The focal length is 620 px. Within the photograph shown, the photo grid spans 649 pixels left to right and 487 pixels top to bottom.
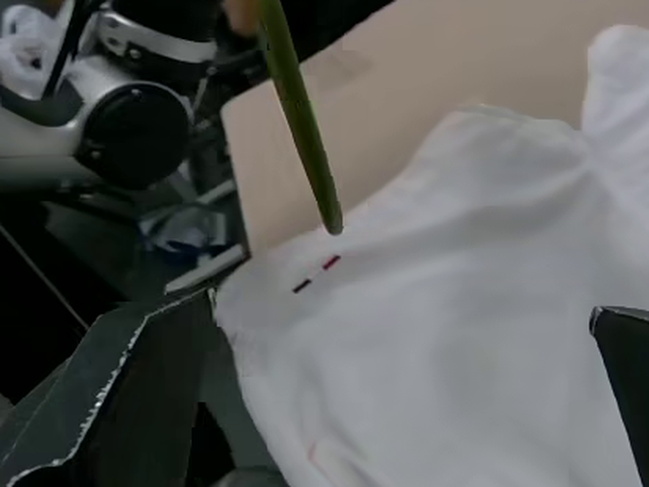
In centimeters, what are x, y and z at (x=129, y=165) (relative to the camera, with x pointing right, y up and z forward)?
(-11.2, 4.5, 37.0)

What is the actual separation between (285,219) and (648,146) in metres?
0.25

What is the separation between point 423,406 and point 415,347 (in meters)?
0.04

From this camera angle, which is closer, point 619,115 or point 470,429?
point 470,429

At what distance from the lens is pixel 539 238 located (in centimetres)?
33.4

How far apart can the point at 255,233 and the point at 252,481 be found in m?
0.19

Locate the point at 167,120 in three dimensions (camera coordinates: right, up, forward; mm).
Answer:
(-91, 71, 371)

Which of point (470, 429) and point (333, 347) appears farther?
point (333, 347)

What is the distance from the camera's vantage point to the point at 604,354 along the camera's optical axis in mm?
98

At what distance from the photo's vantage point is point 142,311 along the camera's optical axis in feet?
0.26

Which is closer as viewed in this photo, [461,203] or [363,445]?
[363,445]

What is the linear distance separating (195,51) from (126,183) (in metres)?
0.09

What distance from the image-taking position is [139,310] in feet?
0.26

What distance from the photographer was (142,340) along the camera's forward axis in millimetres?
73

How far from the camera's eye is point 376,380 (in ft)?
1.04

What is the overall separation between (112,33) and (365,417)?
249mm

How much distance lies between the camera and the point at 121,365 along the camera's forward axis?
0.222 ft

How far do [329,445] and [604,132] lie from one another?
23.8 centimetres

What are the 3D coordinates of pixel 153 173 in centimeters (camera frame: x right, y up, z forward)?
(-10.1, 4.1, 37.9)

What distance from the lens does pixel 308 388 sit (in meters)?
0.33

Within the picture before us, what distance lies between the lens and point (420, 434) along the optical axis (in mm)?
282
